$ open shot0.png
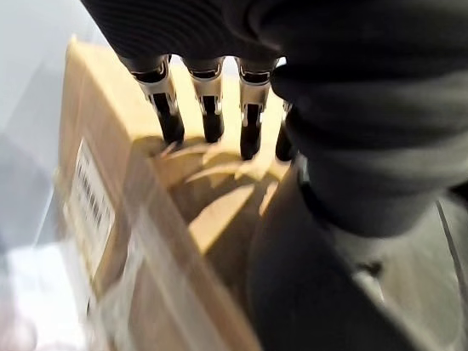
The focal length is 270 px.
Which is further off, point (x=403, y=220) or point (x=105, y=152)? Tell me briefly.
Point (x=105, y=152) lies farther out.
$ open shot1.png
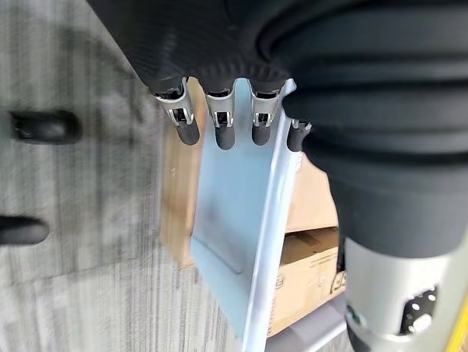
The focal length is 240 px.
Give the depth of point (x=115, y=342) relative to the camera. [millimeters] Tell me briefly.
Approximately 652 mm.
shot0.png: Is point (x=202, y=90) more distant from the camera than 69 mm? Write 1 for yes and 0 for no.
1
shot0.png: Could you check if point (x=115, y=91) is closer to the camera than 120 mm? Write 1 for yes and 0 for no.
0
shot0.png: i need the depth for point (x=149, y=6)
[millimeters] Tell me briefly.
69 mm from the camera.
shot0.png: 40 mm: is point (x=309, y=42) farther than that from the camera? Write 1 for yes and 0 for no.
1
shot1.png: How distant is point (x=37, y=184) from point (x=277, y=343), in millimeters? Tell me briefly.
I get 550 mm.
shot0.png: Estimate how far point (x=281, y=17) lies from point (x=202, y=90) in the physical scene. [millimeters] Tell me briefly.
It comes to 77 mm.
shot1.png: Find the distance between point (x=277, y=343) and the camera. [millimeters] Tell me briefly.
Roughly 371 mm.
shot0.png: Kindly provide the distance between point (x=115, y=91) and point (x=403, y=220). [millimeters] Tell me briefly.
About 160 mm.
